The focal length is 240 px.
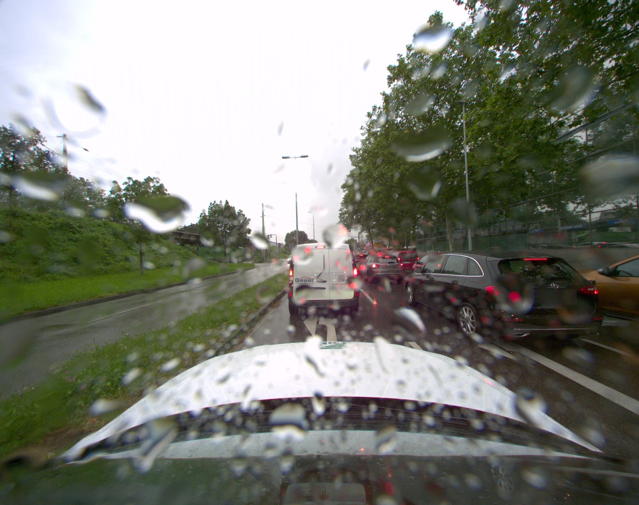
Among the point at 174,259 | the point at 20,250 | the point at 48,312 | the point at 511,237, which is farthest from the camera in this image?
the point at 174,259

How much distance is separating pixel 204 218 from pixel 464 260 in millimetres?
32749

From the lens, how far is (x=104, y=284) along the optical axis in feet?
44.8

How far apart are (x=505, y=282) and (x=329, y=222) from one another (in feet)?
11.4

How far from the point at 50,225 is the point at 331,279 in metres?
28.0

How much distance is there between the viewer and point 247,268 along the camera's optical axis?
29313mm

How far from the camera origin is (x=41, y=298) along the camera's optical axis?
881 centimetres

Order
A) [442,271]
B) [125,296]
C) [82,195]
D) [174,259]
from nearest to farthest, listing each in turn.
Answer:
1. [442,271]
2. [125,296]
3. [174,259]
4. [82,195]

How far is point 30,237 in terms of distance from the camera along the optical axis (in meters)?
17.8

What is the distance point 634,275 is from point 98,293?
1662cm

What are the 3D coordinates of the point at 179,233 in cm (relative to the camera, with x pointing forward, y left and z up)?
(4562, 2759, 322)

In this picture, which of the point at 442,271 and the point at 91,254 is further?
the point at 91,254

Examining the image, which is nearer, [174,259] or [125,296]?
[125,296]

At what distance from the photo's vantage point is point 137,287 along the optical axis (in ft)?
41.9

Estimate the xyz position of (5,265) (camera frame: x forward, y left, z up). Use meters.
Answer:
(13.35, 17.82, -0.82)

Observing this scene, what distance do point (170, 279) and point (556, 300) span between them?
18072mm

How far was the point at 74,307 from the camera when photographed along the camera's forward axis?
9.06 m

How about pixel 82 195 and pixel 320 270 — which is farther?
pixel 82 195

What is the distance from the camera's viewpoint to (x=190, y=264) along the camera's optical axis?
1108 inches

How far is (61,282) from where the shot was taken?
13.6m

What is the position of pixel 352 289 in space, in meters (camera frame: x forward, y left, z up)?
(5.62, -0.66, -0.88)

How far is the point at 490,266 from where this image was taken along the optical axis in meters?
3.89

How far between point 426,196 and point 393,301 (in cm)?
971
